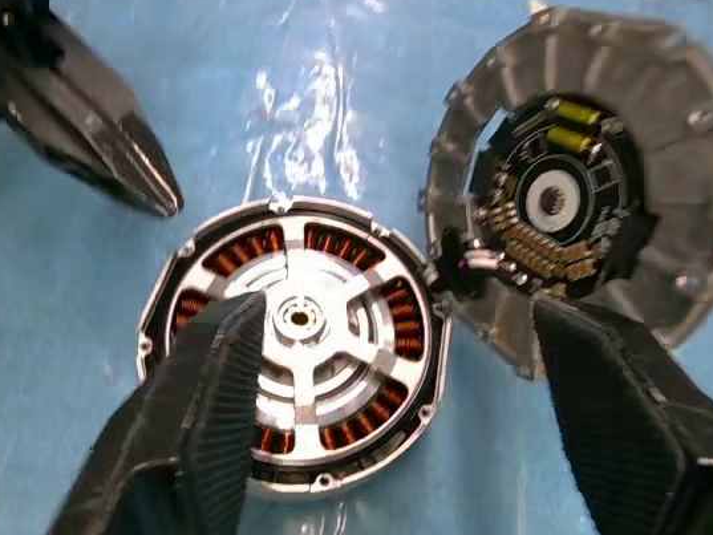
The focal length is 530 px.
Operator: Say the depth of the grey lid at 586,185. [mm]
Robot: 132 millimetres
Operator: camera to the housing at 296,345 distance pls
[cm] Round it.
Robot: 16 centimetres
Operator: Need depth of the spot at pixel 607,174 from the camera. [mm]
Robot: 128 millimetres
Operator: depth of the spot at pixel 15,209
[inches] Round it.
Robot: 8 inches
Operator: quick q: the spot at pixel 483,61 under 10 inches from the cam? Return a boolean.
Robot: true
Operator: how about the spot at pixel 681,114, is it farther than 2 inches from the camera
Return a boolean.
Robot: true
